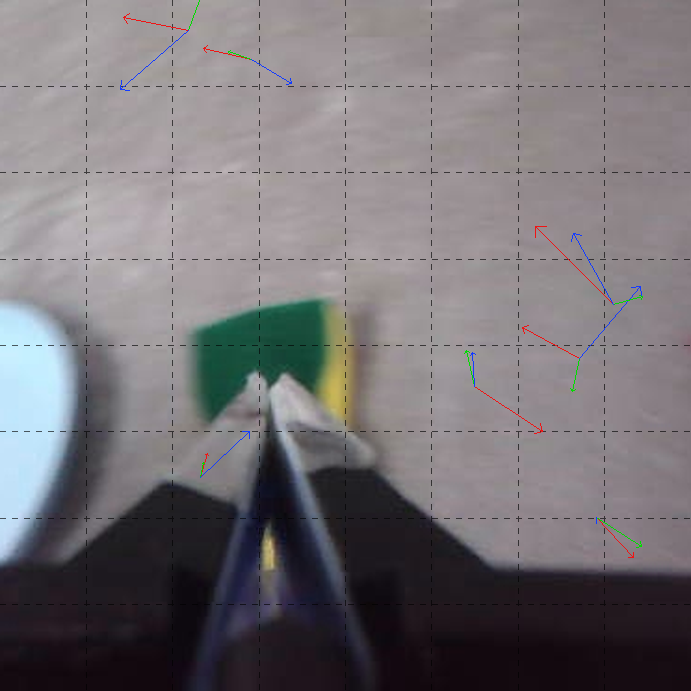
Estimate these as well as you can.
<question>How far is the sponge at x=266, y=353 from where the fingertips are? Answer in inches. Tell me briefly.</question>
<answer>Approximately 8.4 inches.</answer>
